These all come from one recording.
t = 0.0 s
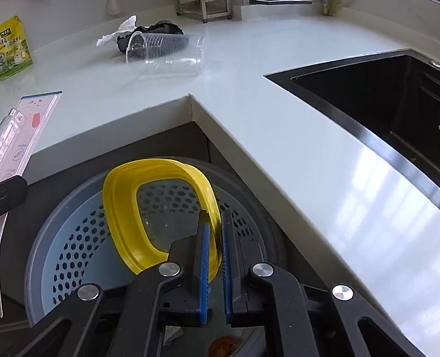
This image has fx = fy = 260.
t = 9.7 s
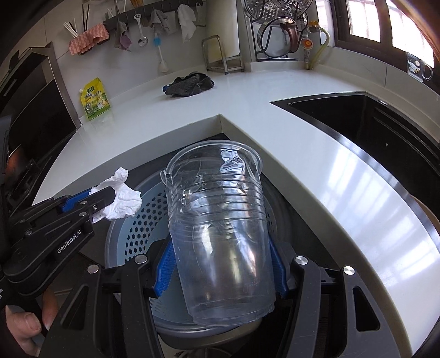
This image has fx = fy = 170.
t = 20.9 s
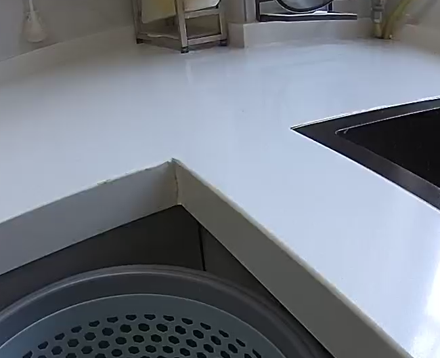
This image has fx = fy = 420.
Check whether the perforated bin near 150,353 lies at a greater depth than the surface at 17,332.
yep
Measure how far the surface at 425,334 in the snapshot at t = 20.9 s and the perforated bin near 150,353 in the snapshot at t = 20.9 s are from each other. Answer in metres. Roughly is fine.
~0.23 m
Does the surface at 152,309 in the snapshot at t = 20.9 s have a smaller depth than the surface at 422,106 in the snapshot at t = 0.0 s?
yep
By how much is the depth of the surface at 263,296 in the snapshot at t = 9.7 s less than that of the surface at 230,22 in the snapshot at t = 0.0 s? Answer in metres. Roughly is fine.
0.46 m
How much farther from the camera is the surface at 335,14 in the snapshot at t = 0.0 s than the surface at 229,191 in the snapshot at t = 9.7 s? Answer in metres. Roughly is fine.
0.50 m
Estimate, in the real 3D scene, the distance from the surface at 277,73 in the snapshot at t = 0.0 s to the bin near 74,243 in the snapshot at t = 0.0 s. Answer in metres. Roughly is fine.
~0.34 m
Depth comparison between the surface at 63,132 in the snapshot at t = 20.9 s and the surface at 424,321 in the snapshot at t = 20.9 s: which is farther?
the surface at 63,132 in the snapshot at t = 20.9 s
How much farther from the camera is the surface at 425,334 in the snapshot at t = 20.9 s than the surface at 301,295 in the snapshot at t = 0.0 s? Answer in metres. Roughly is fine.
0.07 m
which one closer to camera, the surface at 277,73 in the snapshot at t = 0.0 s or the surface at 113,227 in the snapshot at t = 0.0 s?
the surface at 113,227 in the snapshot at t = 0.0 s
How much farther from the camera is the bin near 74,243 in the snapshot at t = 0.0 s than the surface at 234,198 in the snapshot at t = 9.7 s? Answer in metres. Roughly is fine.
0.19 m
